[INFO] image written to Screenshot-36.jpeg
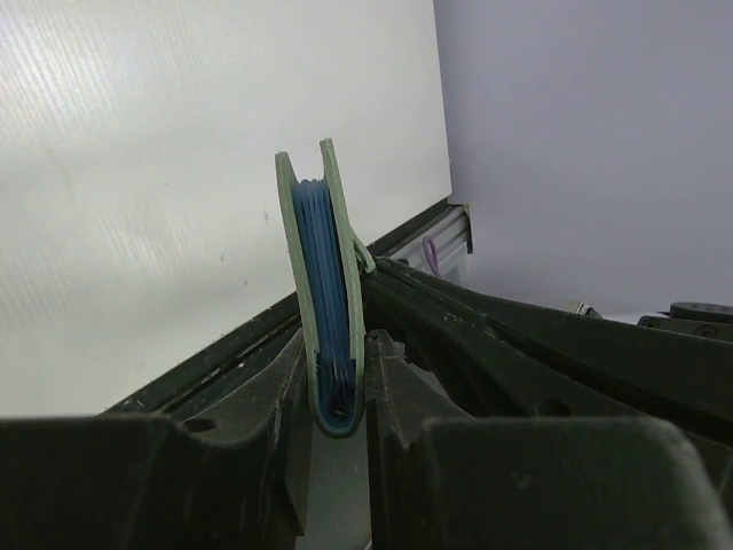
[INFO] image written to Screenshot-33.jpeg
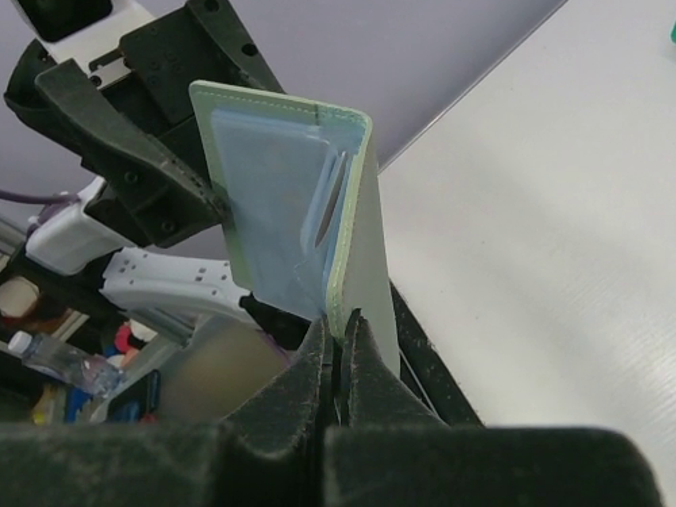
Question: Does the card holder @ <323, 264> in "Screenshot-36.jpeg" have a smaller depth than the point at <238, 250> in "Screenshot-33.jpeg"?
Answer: yes

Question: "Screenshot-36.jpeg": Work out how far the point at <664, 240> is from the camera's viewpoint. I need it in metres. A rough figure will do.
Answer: 0.62 m

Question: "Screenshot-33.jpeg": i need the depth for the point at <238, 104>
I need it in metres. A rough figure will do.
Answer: 0.19 m

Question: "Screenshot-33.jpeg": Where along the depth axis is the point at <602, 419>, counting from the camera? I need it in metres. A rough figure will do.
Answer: 0.39 m

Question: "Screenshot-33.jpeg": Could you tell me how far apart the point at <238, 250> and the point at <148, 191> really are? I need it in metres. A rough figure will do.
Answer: 0.06 m

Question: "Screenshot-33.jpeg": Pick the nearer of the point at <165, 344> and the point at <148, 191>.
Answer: the point at <148, 191>

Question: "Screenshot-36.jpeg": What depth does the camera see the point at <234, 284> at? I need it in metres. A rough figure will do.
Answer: 0.42 m

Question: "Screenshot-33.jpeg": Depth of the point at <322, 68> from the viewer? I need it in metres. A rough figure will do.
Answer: 0.73 m

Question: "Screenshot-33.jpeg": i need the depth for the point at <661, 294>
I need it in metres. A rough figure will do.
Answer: 0.41 m

